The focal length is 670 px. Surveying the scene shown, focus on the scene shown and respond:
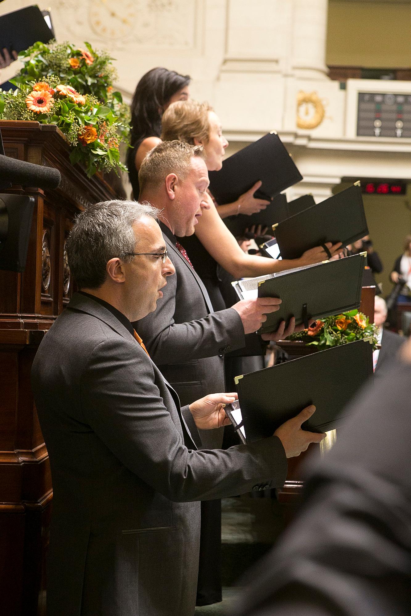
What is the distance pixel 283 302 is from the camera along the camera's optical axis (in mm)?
2098

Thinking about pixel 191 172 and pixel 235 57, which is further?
pixel 235 57

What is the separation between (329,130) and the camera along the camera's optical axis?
33.2 feet

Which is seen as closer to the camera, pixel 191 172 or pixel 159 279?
pixel 159 279

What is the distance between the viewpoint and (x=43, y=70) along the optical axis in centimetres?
280

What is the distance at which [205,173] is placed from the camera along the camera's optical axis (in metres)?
2.32

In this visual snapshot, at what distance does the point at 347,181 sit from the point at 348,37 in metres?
4.14

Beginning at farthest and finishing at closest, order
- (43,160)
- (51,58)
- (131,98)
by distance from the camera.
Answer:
(131,98) → (51,58) → (43,160)

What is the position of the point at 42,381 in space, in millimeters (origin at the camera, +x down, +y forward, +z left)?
(166, 1519, 368)

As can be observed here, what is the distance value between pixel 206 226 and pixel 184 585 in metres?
1.38

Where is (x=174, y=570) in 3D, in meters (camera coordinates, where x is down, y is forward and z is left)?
(0.60, 1.55, 0.07)

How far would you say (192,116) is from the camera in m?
2.63

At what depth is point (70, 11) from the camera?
9664 mm

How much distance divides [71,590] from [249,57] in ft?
30.6

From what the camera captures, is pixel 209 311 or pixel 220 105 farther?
pixel 220 105

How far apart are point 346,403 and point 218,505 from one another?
119cm

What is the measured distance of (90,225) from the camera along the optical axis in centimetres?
167

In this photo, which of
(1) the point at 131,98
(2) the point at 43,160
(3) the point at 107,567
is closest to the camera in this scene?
(3) the point at 107,567

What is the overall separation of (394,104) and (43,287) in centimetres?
920

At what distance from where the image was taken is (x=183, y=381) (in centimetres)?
227

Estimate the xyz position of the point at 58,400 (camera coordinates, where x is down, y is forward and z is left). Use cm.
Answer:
(21, 150, 33)

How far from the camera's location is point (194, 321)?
2180mm

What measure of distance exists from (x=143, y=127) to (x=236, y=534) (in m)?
2.25
